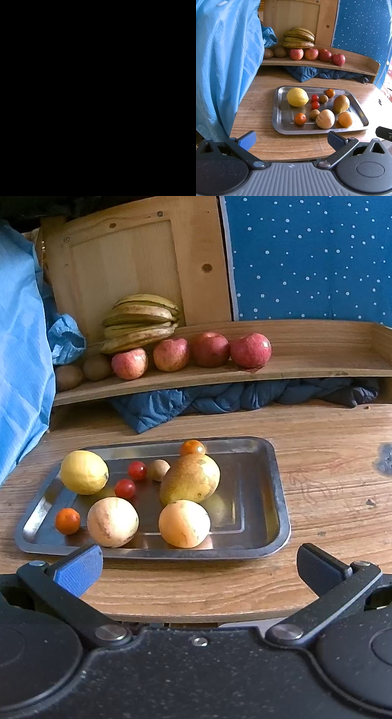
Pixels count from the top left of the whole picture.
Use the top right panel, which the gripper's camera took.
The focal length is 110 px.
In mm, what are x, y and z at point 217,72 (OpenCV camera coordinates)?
(-206, -71, 246)

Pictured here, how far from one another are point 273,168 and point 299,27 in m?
0.545

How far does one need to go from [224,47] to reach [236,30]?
0.221 feet

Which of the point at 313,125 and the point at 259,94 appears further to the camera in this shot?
the point at 259,94

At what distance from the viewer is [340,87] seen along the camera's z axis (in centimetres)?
47.2

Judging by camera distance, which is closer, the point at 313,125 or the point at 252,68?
the point at 313,125

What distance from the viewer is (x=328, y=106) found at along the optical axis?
0.359 meters

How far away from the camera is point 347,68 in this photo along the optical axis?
504mm

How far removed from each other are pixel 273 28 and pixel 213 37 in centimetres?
33.6

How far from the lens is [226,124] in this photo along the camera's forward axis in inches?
13.04

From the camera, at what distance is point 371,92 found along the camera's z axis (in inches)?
19.07

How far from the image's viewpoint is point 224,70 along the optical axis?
26.7 centimetres

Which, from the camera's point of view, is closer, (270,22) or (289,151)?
(289,151)

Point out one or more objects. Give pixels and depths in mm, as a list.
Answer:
- pear [341, 104]: 312 mm
- pale melon [325, 118]: 260 mm
- orange [345, 119]: 282 mm
- lemon [297, 97]: 312 mm
- steel tray [278, 120]: 287 mm

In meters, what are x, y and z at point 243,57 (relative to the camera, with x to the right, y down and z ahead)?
(-0.144, -0.117, 0.284)

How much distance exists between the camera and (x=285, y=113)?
315 mm

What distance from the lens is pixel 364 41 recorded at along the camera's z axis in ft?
1.666

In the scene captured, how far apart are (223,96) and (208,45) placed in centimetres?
16.0
